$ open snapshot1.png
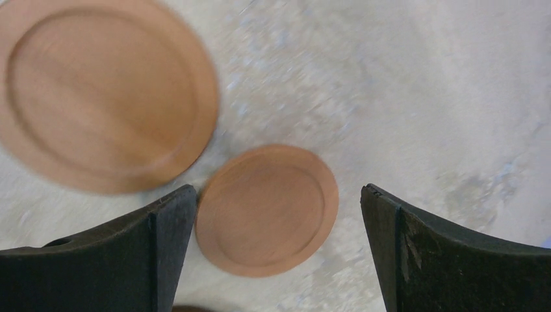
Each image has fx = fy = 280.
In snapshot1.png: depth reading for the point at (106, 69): 12 centimeters
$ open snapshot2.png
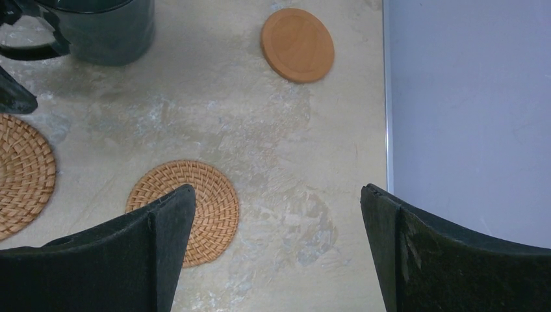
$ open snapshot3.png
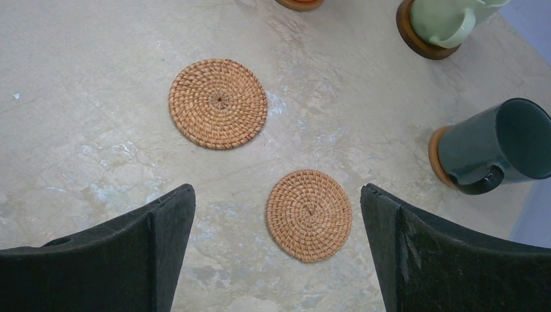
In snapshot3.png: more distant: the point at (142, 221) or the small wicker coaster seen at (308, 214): the small wicker coaster seen at (308, 214)
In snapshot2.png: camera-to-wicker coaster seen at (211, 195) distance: 27 centimeters
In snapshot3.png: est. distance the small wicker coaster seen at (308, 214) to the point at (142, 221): 23 centimeters
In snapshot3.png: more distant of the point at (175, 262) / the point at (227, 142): the point at (227, 142)
